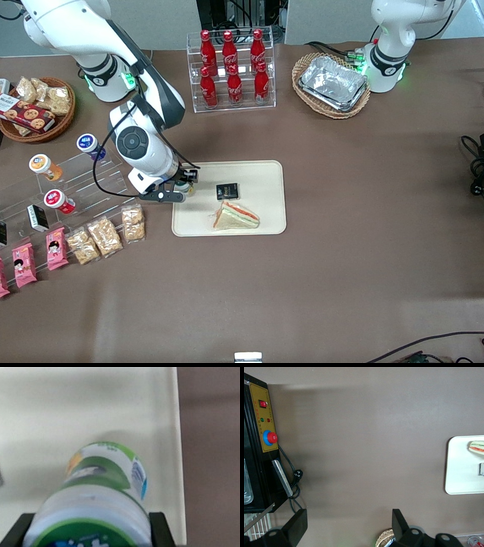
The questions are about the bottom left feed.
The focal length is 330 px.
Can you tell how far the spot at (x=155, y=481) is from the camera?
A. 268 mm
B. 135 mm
A
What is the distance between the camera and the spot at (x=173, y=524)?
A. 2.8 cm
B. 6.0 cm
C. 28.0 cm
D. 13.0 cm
C
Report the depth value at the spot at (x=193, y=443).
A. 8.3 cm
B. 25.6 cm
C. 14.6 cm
B
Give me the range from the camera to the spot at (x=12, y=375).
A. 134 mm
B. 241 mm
B
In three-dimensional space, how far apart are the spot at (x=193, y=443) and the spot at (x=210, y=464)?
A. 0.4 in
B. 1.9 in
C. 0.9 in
C
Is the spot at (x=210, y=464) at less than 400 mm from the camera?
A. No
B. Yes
B
